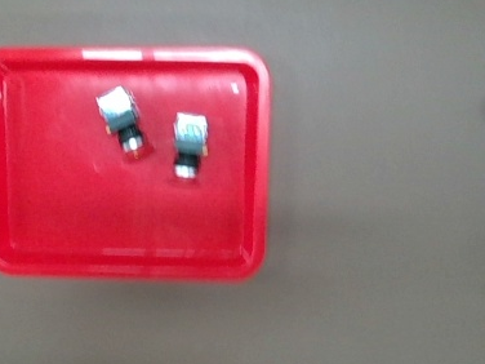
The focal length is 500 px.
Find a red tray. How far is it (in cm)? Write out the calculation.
Position in the image: (71, 207)
Edge pixels: (123, 48), (123, 276)
Span in pixels = 276 - 48 = 228 px
True span ≈ 27.0 cm
Distance = focal length * true span / span in pixels = 500 * 27.0 / 228 = 59.2 cm
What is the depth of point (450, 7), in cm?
56.3
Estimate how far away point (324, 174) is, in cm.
60.1
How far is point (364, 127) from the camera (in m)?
0.589
